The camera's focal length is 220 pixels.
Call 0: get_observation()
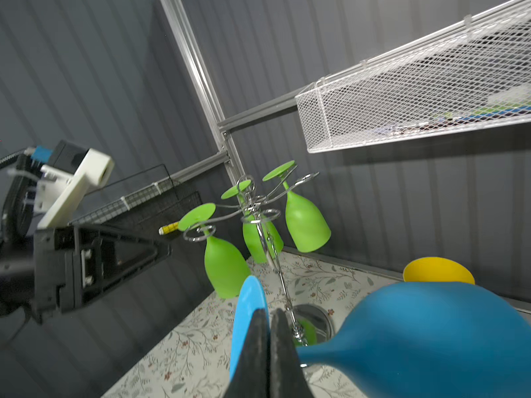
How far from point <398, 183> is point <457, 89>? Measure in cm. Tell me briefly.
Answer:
Approximately 21.5 cm.
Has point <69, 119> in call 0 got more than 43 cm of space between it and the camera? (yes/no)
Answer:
yes
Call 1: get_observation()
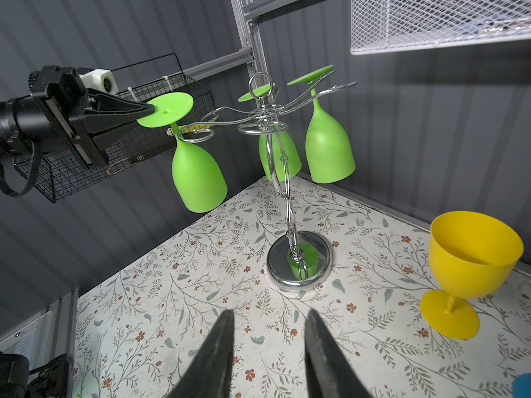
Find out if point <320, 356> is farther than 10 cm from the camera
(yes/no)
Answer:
no
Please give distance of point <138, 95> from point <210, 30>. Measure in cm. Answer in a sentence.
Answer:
They're about 26.2 cm apart.
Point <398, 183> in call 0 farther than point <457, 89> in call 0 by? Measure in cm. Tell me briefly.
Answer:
Estimated 18.3 cm.
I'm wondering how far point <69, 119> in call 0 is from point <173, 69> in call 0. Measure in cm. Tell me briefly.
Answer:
Estimated: 31.6 cm.
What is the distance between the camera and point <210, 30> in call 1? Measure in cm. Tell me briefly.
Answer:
About 61.1 cm.
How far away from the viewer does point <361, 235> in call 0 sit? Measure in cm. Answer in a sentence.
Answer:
Point <361, 235> in call 0 sits about 61.8 cm away.
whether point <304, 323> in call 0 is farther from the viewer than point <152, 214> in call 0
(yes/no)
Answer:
no
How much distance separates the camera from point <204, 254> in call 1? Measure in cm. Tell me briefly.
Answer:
Approximately 60.6 cm.
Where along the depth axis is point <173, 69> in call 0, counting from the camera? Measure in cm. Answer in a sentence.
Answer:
It's roughly 70.4 cm from the lens.
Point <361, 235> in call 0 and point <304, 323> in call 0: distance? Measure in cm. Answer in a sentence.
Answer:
That's roughly 26.9 cm.
